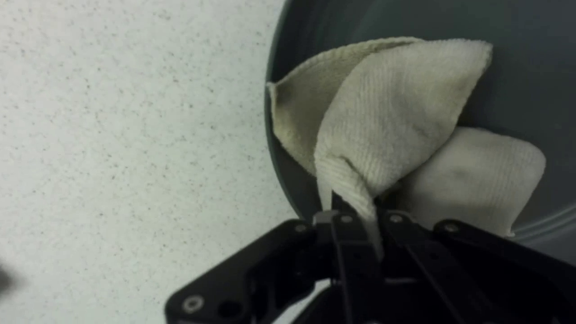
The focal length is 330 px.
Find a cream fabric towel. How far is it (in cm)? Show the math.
Pixel: (394, 109)
Edges: (343, 82), (438, 147)
Apparent size = sqrt((438 - 343)**2 + (147 - 82)**2) = 115 px
Physical size ~ 6.0 cm
Distance from the camera = focal length * physical size / apparent size = 330 * 6.0 / 115 = 17.2 cm
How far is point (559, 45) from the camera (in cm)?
17.8
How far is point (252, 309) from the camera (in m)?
0.088
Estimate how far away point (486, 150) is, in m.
0.176
